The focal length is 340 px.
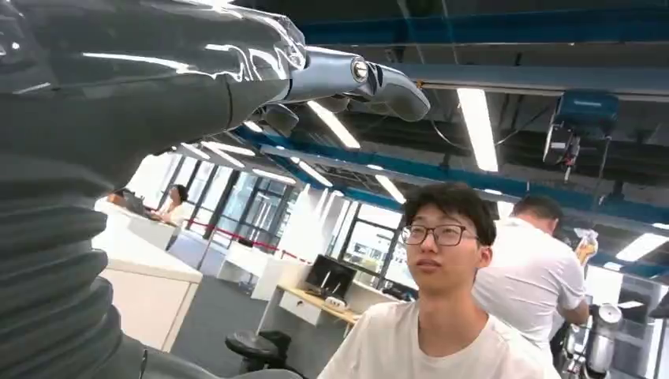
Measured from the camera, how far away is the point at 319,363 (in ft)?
8.38

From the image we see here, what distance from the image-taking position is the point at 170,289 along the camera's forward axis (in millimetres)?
547

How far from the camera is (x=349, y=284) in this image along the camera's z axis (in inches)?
109.08
